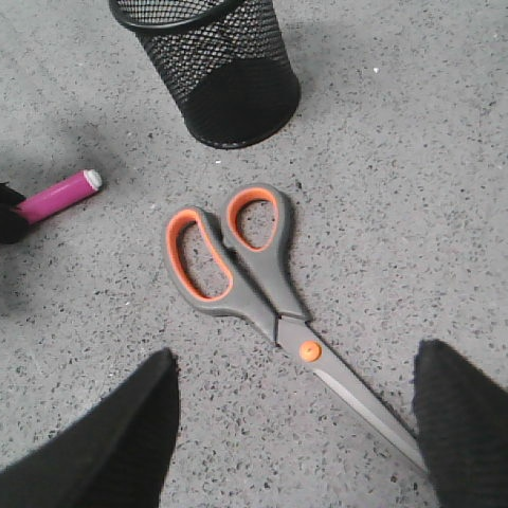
Q: How much reach is still needed along the approach axis to get level with the scissors? Roughly is fine. Spell it out.
A: fifteen centimetres
Q: Compute the lateral displacement of the scissors from the center of the fingertips. Roughly is fine. Spell it out.
A: left two centimetres
